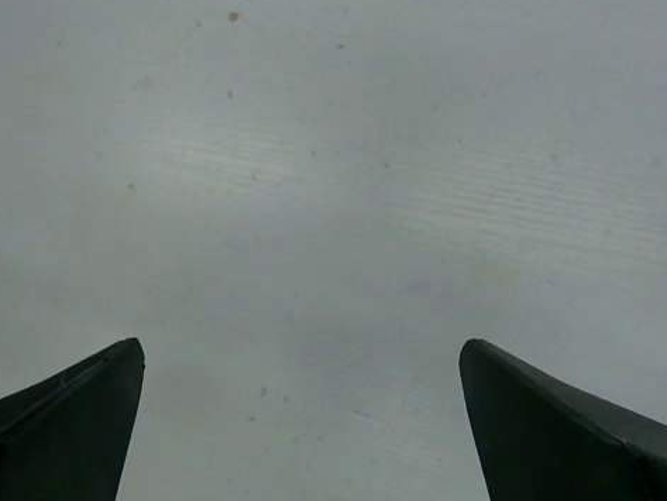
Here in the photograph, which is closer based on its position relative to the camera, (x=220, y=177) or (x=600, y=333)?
(x=600, y=333)

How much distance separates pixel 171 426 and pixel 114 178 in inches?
6.68

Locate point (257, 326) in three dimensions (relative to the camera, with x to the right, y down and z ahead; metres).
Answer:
(-0.048, 0.048, 0.344)

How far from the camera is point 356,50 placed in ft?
1.079

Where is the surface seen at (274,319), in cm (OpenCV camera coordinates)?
(-3.7, 4.3, 34.1)

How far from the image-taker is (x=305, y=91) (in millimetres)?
336

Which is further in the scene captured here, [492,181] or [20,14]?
[20,14]

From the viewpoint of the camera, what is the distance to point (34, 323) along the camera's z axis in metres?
0.382

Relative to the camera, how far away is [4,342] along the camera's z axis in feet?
1.272

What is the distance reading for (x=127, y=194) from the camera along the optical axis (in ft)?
1.191

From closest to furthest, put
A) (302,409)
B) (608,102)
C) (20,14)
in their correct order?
(608,102), (302,409), (20,14)

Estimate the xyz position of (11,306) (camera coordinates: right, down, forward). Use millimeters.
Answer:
(-233, 41, 386)

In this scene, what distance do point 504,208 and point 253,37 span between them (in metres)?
0.181

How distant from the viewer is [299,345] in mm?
338

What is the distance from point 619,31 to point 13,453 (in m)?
0.327

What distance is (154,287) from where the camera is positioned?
1.180ft

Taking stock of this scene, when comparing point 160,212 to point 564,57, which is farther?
point 160,212

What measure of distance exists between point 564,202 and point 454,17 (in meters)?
0.118

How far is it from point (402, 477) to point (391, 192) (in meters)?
0.169

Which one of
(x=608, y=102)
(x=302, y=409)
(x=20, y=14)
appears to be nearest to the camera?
(x=608, y=102)

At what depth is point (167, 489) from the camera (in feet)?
1.181

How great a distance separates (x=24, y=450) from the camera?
84 millimetres

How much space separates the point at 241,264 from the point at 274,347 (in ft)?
0.183
